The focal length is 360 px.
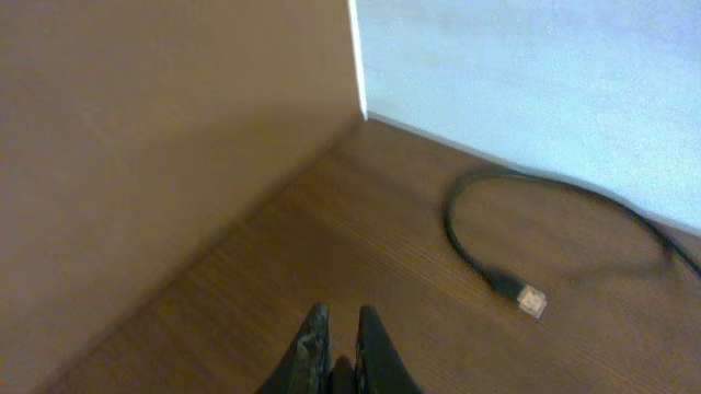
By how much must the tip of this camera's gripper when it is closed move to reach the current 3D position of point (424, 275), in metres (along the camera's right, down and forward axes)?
(0.057, 0.026, 0.177)

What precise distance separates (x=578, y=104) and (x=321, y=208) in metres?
0.22

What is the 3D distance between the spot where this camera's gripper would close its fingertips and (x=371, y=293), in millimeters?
176

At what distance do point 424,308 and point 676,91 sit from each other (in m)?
0.21

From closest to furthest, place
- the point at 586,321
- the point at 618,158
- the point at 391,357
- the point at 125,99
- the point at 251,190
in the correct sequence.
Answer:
the point at 391,357 → the point at 125,99 → the point at 586,321 → the point at 618,158 → the point at 251,190

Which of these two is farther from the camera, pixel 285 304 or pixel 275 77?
pixel 275 77

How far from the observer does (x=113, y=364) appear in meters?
0.25

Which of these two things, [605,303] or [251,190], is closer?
[605,303]

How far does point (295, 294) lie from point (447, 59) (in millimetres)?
229

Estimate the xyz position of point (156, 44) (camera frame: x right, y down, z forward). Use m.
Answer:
(-0.118, -0.093, 0.214)

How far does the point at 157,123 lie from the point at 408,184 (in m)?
0.22

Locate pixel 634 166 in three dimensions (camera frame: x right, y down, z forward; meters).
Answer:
(0.207, -0.023, 0.257)

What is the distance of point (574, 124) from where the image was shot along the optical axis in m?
0.27

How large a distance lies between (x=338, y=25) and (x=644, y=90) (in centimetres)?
24.4

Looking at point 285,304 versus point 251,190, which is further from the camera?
point 251,190

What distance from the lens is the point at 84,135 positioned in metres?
0.20

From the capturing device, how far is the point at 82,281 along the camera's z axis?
23.3 centimetres

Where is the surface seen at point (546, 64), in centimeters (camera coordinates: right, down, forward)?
(13.9, -9.6, 25.2)

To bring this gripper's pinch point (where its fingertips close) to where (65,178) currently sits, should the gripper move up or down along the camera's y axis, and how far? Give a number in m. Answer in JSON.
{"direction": "up", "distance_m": 0.045}

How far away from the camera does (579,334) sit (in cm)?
22.9

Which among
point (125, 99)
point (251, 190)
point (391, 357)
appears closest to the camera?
point (391, 357)

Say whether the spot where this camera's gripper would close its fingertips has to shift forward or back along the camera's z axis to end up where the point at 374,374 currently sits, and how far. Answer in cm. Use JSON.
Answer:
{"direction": "back", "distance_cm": 3.5}

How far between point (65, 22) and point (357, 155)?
0.846 feet

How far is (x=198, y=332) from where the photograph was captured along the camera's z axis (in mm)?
259

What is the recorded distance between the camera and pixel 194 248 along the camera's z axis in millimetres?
298

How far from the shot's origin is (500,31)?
25.7cm

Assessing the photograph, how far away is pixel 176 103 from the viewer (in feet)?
0.78
